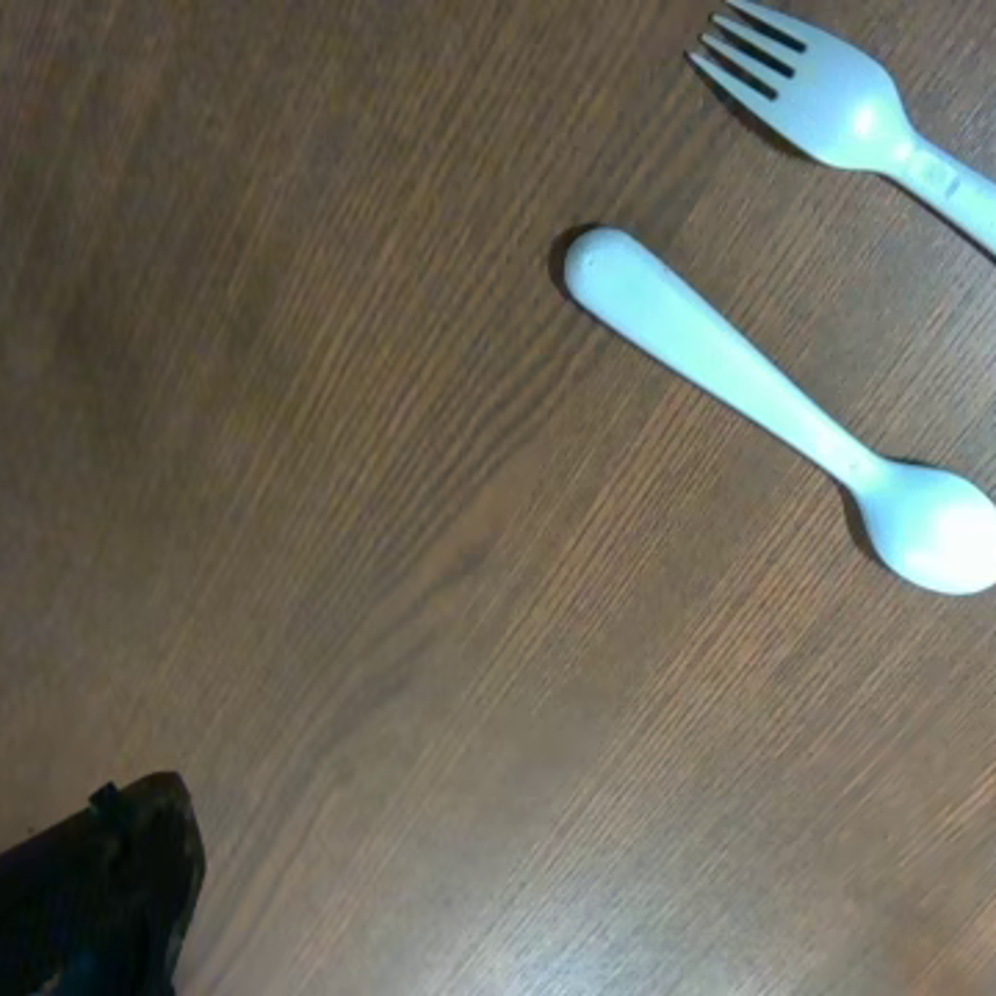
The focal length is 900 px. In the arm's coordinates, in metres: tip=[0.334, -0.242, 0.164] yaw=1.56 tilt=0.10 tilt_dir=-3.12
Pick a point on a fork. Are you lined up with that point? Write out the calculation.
Fork: at (820, 92)
Going straight down, the gripper lands at: (636, 419)
Gap right in the picture: about 0.045 m
Gap up in the picture: about 0.085 m
Picture right, in the arm's axes = (cos(yaw), sin(yaw)) = (cos(1.56), sin(1.56)) = (0.011, 1.000)
Picture up, in the arm's axes = (-sin(yaw), cos(yaw)) = (-1.000, 0.011)
Move = gap right * picture right + gap up * picture up = 0.045 * (0.011, 1.000) + 0.085 * (-1.000, 0.011) = (-0.085, 0.046) m
Target = tip + move = (0.334, -0.242) + (-0.085, 0.046) = (0.249, -0.196) m
Distance to move = sqrt((-0.085)^2 + 0.046^2) = 0.097 m
Lined up (within 0.02 m)? 0.097 >= 0.02, so no
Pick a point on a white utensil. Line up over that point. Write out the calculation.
White utensil: at (936, 527)
Going straight down, the gripper lands at: (636, 419)
Gap right in the picture: about 0.086 m
Gap up in the picture: about -0.030 m
Picture right, in the arm's axes = (cos(yaw), sin(yaw)) = (cos(1.56), sin(1.56)) = (0.011, 1.000)
Picture up, in the arm's axes = (-sin(yaw), cos(yaw)) = (-1.000, 0.011)
Move = gap right * picture right + gap up * picture up = 0.086 * (0.011, 1.000) + (-0.030) * (-1.000, 0.011) = (0.031, 0.086) m
Target = tip + move = (0.334, -0.242) + (0.031, 0.086) = (0.365, -0.156) m
Distance to move = sqrt(0.031^2 + 0.086^2) = 0.091 m
Lined up before moving (within 0.02 m)? 0.091 >= 0.02, so no
